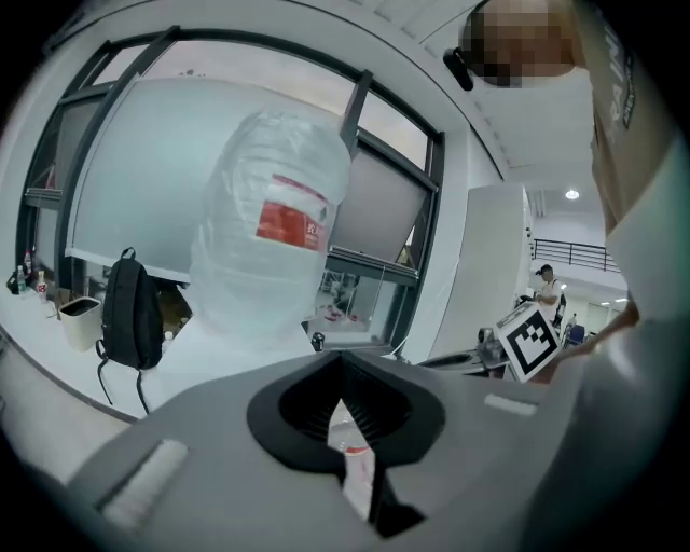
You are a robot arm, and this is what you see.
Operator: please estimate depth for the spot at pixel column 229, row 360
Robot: about 22.3 cm
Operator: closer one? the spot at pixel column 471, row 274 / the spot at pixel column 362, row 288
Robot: the spot at pixel column 471, row 274
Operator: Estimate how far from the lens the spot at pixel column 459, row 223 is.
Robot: about 107.0 cm
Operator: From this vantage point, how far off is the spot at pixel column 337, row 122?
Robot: about 83.9 cm
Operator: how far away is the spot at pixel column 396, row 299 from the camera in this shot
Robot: about 147.7 cm
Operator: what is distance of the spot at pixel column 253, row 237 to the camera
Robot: about 21.8 cm
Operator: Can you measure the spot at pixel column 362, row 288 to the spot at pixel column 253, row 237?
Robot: about 114.9 cm
